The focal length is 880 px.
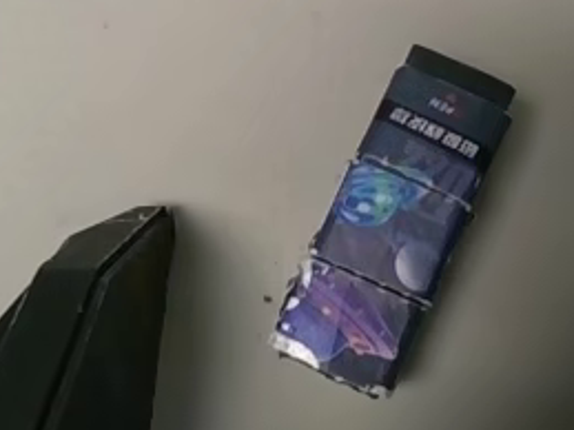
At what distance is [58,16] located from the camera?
0.12 meters

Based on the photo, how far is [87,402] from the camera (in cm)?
8.9

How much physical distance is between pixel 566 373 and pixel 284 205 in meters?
0.04

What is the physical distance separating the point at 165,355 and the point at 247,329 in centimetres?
1.2

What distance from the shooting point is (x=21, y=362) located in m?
0.09

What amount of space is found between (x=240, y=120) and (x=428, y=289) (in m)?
0.03

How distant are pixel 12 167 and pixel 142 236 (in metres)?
0.02

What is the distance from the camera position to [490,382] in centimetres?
11.2

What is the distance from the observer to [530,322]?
0.11 meters

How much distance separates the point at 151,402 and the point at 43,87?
4.5 centimetres

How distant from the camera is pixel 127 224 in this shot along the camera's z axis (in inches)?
4.43

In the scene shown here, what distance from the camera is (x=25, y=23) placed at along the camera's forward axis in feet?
0.40

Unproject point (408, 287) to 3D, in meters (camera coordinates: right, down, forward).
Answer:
(0.015, 0.009, 0.107)

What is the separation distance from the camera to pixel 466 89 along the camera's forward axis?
0.358 feet

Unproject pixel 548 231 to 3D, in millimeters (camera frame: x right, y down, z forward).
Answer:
(35, 2, 113)

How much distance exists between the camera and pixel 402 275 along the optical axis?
107mm

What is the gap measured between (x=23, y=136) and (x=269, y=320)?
0.04 metres

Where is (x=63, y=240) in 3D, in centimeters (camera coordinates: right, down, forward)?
(-3.0, 0.3, 11.9)
